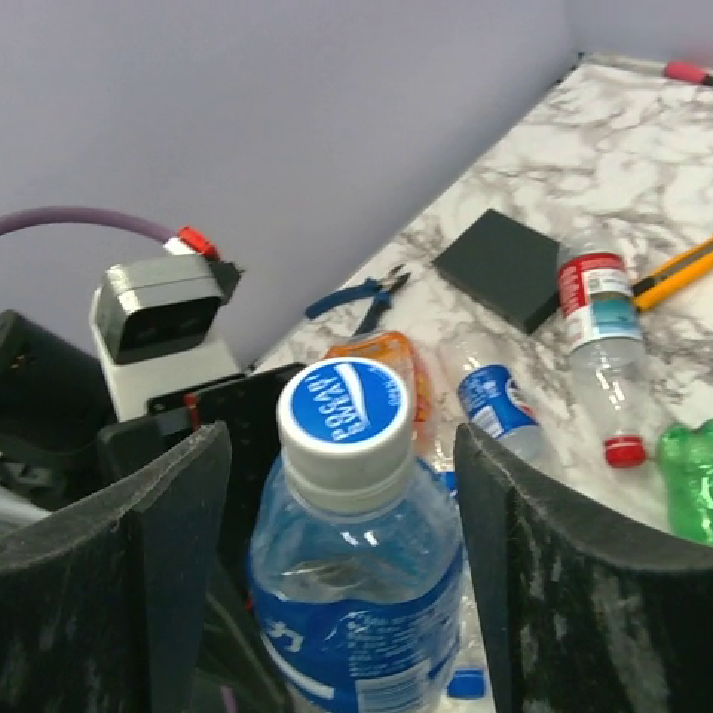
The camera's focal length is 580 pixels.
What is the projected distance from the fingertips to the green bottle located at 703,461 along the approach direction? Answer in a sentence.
Moving straight along its axis, the tool tip reaches the level of the green bottle located at 703,461 after 0.127 m.
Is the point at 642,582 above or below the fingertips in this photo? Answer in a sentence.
In the photo, the point at 642,582 is below the fingertips.
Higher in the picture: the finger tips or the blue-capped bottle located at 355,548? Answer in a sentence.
The finger tips are higher in the picture.
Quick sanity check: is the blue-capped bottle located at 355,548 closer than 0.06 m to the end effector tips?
Yes.
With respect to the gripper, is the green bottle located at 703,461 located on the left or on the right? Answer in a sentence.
In this image, the green bottle located at 703,461 sits on the gripper's right.
